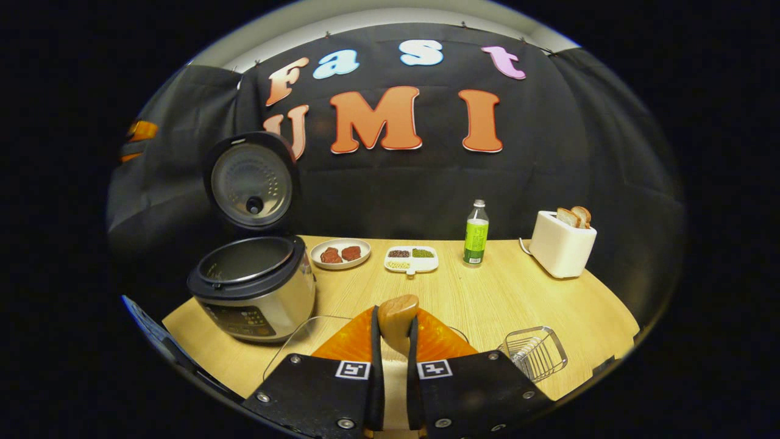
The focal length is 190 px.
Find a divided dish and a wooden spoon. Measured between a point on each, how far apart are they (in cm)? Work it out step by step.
Divided dish: pixel (412, 258), depth ~ 57.5 cm
Wooden spoon: pixel (396, 326), depth ~ 10.7 cm
Offset across the image ~ 7.5 cm
Depth offset = 57.5 - 10.7 = 46.8 cm
Distance = sqrt(offset across the image**2 + depth offset**2) = sqrt(7.5**2 + 46.8**2) = 47.4 cm
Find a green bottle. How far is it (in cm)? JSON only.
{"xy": [476, 233], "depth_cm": 49.0}
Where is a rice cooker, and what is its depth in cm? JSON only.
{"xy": [253, 286], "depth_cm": 20.4}
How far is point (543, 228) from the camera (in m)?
0.45
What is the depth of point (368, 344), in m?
0.09
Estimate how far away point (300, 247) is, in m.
0.34
